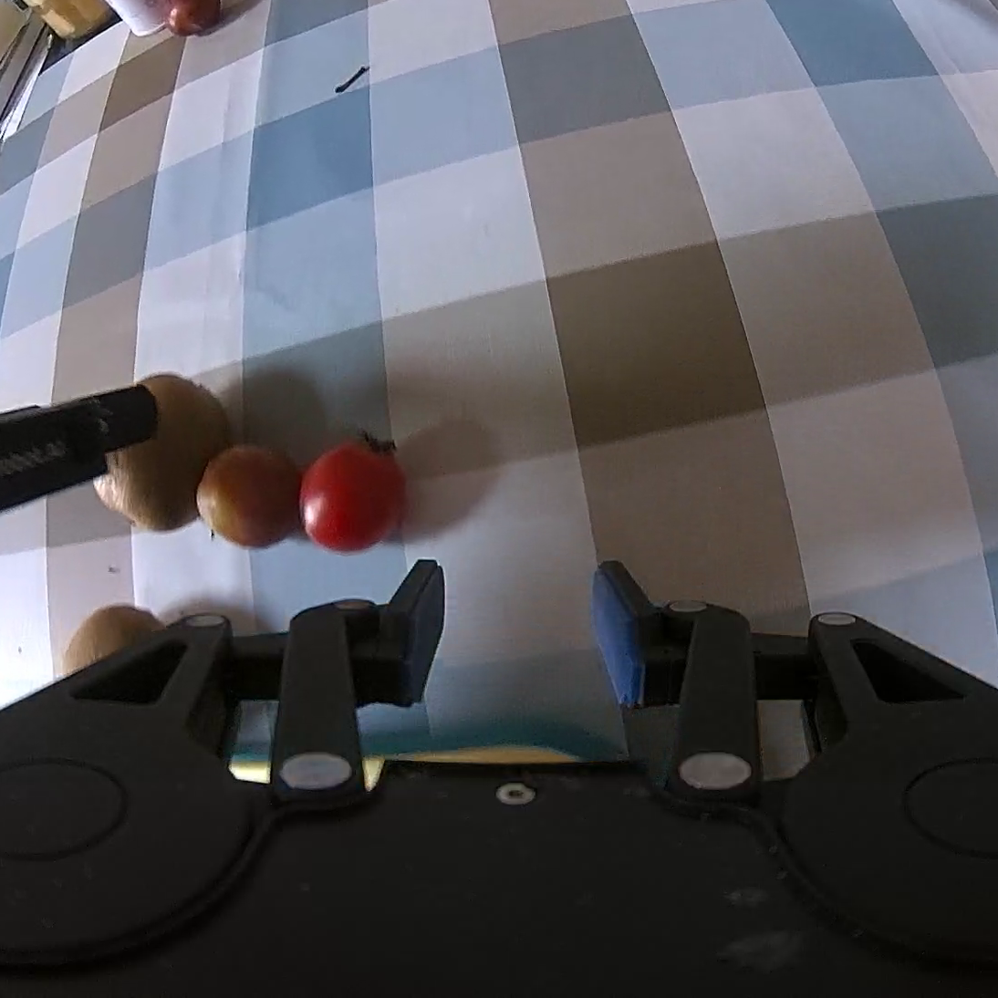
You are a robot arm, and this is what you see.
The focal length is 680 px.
To blur out the kiwi @ <172, 470> for privacy, which half of the image should I blur, right or left?
left
Which of the kiwi @ <172, 470> or the red tomato @ <353, 497> would come nearer the other if slid leftward in the camera's view?
the red tomato
